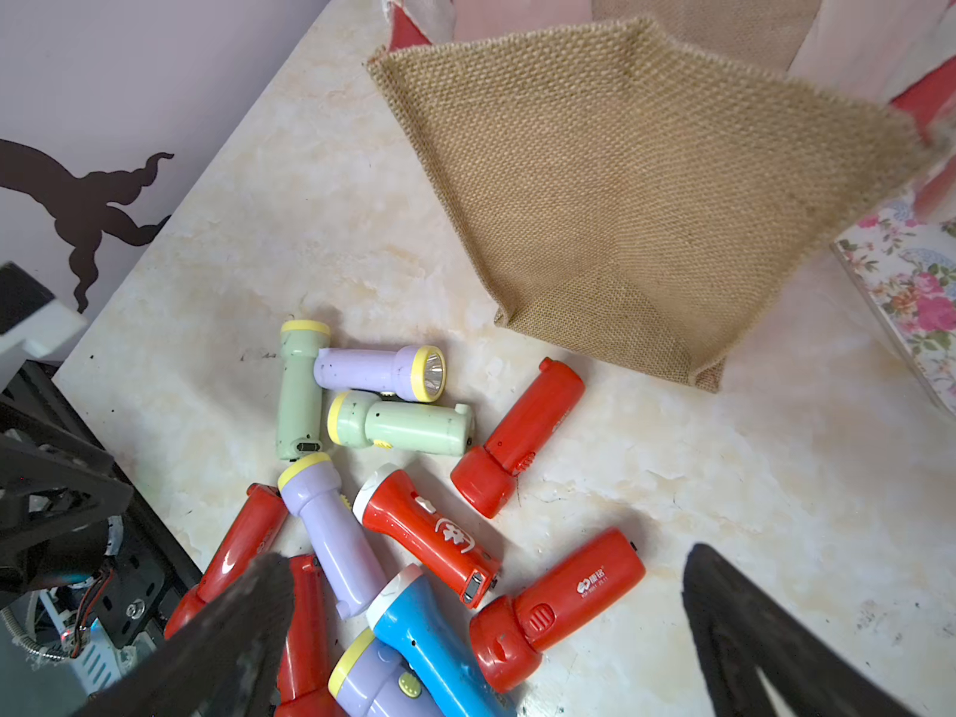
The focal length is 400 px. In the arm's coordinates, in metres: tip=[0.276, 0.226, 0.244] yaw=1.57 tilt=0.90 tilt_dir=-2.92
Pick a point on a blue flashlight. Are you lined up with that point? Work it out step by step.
Blue flashlight: at (425, 639)
Spot straight below the gripper: (571, 543)
Gap right in the image ≈ -0.101 m
Gap up in the image ≈ -0.056 m
Image right, in the arm's axes = (cos(yaw), sin(yaw)) = (cos(1.57), sin(1.57)) = (0.001, 1.000)
Image up, in the arm's axes = (-sin(yaw), cos(yaw)) = (-1.000, 0.001)
Move = gap right × image right + gap up × image up = -0.101 × (0.001, 1.000) + (-0.056) × (-1.000, 0.001) = (0.056, -0.101) m
New position = tip + move = (0.276, 0.226) + (0.056, -0.101) = (0.332, 0.125) m
Distance to move = √(0.056² + (-0.101)²) = 0.115 m
Lined up (within 0.02 m)? 0.115 ≥ 0.02, so no
